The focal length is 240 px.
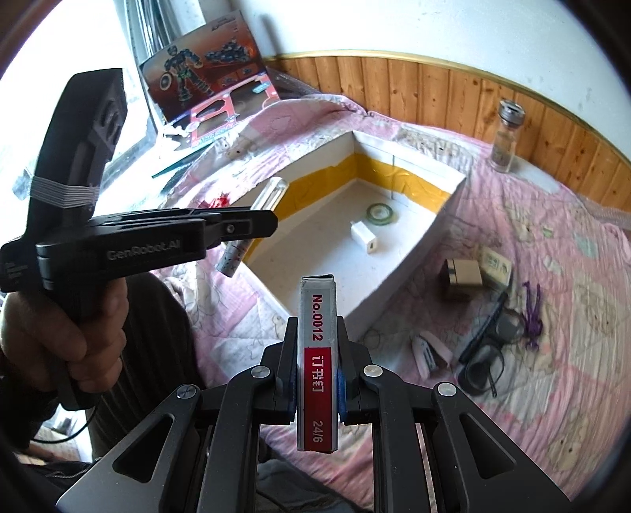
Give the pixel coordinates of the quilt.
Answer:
(559, 315)

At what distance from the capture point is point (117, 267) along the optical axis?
71 millimetres

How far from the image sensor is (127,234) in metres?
0.072

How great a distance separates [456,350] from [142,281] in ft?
1.399

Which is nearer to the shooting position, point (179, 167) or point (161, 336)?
point (161, 336)

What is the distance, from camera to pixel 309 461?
0.220 meters

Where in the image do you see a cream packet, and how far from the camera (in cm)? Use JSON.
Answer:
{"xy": [494, 267], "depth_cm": 29.6}

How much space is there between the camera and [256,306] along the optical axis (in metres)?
0.362

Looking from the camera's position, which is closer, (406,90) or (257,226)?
(257,226)

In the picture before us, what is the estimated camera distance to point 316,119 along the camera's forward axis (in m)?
0.689

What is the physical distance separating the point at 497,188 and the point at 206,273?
64.0 cm

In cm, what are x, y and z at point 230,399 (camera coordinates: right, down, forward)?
(-2.5, 4.2, 6.3)

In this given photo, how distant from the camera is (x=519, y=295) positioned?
0.282 meters

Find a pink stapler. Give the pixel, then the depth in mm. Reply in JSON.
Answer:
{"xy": [427, 349], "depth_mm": 264}

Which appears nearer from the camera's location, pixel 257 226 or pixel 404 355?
pixel 257 226

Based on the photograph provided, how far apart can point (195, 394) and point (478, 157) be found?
0.712 meters

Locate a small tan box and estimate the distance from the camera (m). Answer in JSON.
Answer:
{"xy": [465, 272], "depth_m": 0.283}

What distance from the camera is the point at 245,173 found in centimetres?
58.7

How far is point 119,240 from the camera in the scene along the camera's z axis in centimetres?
7.0

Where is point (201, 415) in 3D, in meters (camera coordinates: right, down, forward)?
(-0.035, 0.049, 0.061)

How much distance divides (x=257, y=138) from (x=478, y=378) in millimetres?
748
